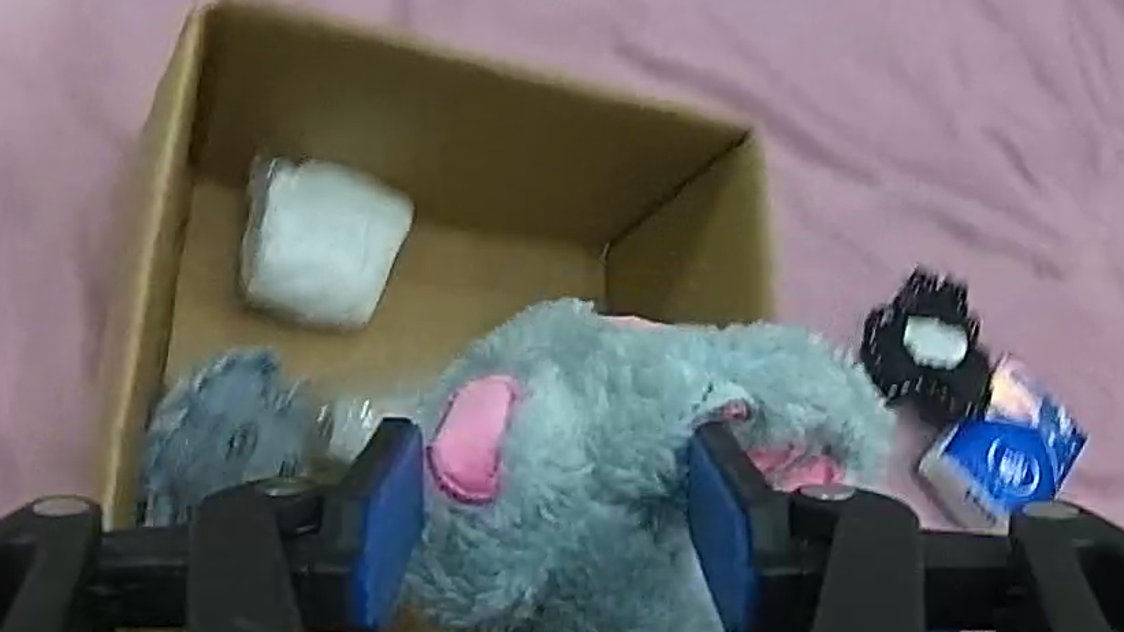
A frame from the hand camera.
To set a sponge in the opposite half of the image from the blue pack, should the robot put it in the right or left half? Left
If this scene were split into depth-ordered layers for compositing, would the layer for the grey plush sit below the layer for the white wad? No
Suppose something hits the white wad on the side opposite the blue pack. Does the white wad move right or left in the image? Right
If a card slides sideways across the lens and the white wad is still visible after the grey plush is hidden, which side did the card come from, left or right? Right
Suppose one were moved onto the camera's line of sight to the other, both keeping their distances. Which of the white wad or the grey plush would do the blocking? The grey plush
